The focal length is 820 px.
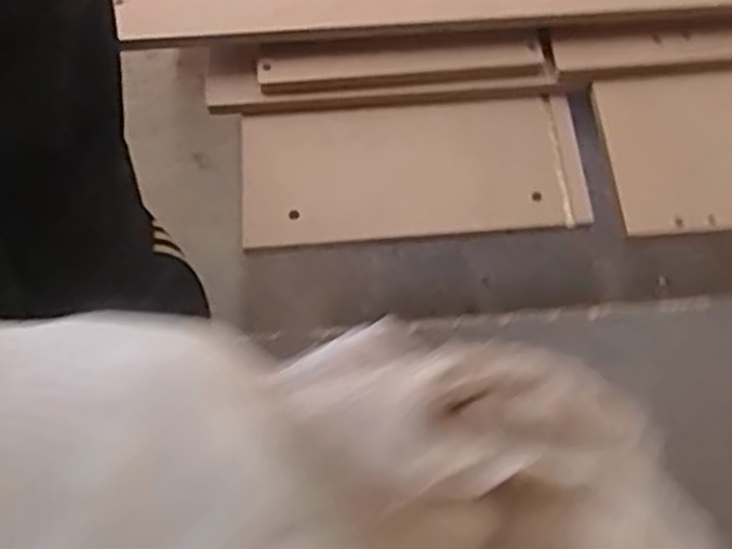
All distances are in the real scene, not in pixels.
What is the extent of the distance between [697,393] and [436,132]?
545 millimetres

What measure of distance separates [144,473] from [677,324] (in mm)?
219

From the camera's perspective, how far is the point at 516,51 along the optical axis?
2.765ft

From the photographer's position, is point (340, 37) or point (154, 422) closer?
point (154, 422)

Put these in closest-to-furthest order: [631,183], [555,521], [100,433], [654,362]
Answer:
[100,433]
[555,521]
[654,362]
[631,183]

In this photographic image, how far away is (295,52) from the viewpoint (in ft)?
2.77

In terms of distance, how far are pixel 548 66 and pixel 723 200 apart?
221 mm

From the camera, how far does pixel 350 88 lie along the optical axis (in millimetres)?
860

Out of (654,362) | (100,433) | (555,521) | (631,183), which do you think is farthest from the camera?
(631,183)

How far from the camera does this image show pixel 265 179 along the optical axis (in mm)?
832

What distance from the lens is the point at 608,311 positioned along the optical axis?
329mm

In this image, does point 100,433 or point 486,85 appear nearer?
point 100,433

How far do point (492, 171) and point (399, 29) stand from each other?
17.7cm

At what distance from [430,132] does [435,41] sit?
94 mm

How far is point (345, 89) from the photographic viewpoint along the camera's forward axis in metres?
0.86

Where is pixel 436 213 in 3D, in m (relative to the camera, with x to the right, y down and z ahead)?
(0.071, -0.062, 0.826)

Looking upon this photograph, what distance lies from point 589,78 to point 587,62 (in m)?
0.02

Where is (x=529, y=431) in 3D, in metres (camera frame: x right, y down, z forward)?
(0.054, 0.052, 0.270)

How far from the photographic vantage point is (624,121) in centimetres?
82.7

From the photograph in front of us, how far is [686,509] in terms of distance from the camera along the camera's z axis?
277 mm

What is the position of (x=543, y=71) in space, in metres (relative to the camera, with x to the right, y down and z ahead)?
(0.184, -0.210, 0.844)

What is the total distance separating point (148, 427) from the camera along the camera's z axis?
23.4 cm

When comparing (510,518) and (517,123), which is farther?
(517,123)
